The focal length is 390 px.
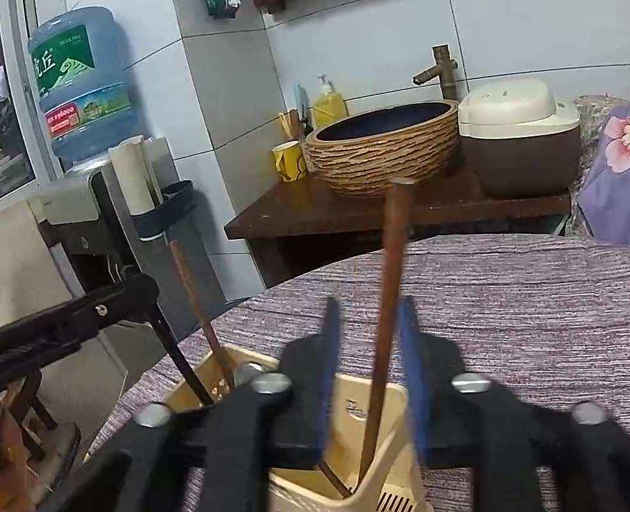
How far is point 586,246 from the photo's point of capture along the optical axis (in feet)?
1.445

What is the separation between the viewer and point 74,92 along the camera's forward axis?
769mm

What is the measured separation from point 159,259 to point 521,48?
114.0 centimetres

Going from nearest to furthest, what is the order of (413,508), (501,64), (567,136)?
(413,508), (567,136), (501,64)

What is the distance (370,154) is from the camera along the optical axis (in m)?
0.757

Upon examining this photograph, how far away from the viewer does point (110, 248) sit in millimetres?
884

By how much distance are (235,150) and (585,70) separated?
101.2 cm

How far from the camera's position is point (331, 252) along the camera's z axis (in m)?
1.186

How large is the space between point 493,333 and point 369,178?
480 millimetres

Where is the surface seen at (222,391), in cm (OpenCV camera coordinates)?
(-6.5, 9.3, 25.4)

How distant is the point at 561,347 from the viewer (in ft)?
1.088

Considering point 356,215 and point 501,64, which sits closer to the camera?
point 356,215

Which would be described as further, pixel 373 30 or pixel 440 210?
pixel 373 30

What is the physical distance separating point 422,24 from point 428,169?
0.500m

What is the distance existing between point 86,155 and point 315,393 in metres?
1.028

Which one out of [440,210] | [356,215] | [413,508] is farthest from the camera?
[356,215]

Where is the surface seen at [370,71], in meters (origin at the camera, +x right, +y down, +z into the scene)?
(0.157, -0.550, 1.068)

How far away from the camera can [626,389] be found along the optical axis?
10.03 inches

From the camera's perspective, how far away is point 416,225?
29.52 inches

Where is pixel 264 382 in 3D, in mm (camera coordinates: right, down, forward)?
(-12, 28, 84)

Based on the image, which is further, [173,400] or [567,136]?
[567,136]

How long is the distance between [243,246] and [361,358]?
704mm

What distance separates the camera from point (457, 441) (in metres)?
0.065
